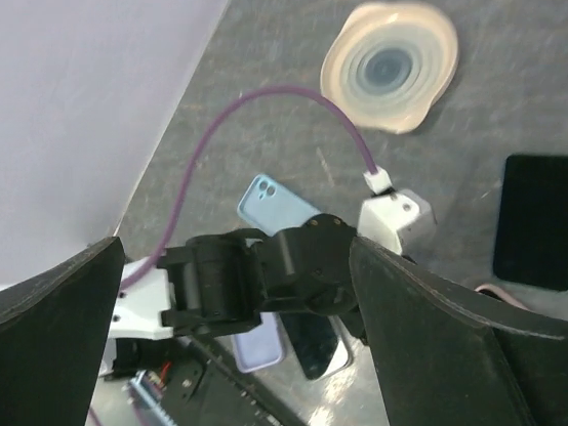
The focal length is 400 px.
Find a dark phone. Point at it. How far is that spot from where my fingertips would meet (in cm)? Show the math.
Where the fingertips would meet: pixel (235, 244), depth ≈ 14.9 cm
Dark phone: pixel (533, 233), depth ≈ 42.2 cm
Ahead = object depth − fingertip depth = 42.2 − 14.9 = 27.3 cm
Right of the fingertips ≈ 31.3 cm
Down from the fingertips ≈ 2.8 cm
Straight-line distance = √(ahead² + right² + down²) = √(27.3² + 31.3² + 2.8²) = 41.6 cm
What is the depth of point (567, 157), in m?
0.42
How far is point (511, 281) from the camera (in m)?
0.42
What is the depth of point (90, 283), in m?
0.12
